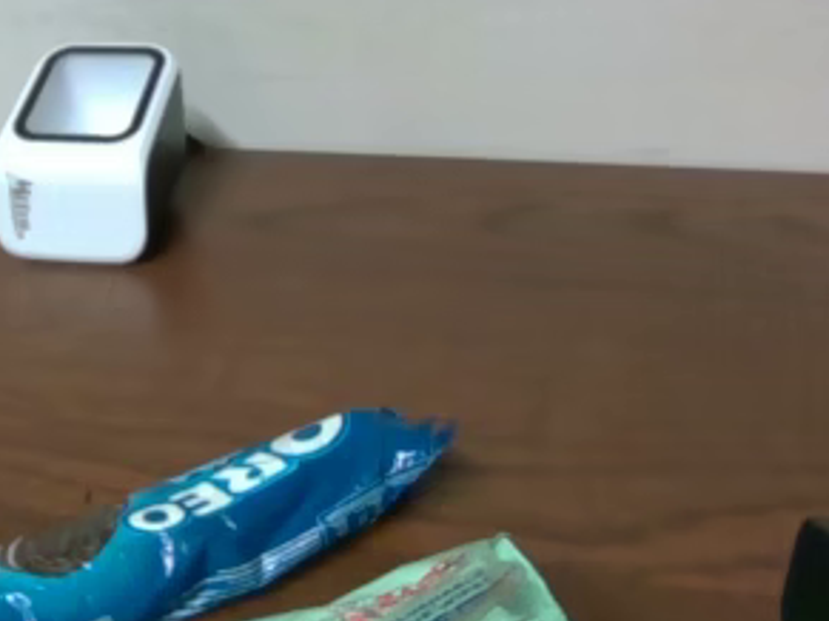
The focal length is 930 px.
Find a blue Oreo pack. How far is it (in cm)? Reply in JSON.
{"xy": [98, 582], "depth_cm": 27.4}
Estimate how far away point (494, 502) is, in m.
0.34
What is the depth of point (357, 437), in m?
0.32
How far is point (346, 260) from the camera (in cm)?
49.4
